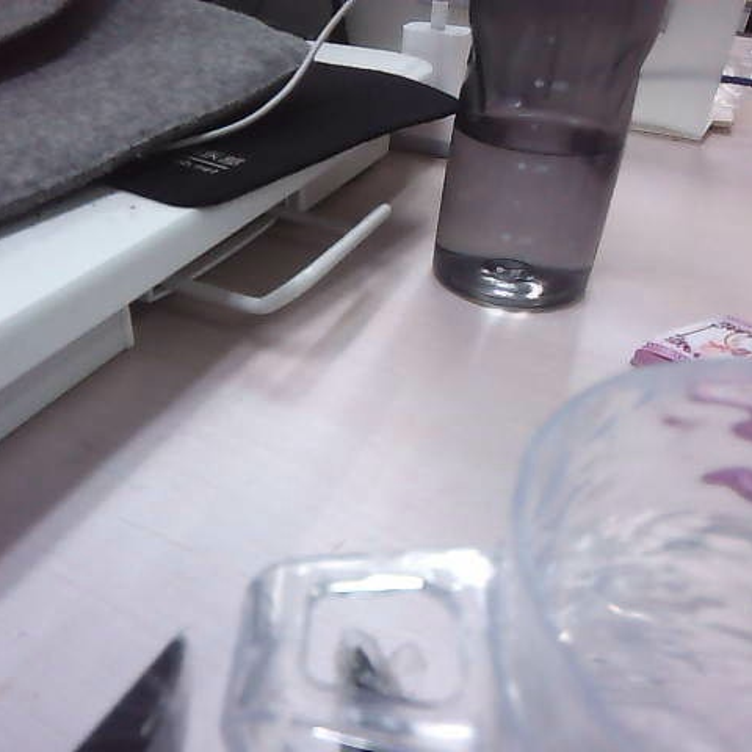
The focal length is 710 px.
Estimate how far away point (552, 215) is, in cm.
28.6
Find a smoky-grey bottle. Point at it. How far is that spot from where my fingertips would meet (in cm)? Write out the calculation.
Where the fingertips would meet: pixel (261, 663), depth ≈ 9.5 cm
Smoky-grey bottle: pixel (556, 63), depth ≈ 25.6 cm
Forward = object depth - fingertip depth = 25.6 - 9.5 = 16.1 cm
Right of the fingertips ≈ 9.0 cm
Down from the fingertips ≈ -15.0 cm
Distance = √(forward² + right² + down²) = √(16.1² + 9.0² + (-15.0)²) = 23.8 cm
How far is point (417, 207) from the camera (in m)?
0.401
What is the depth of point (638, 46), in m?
0.255
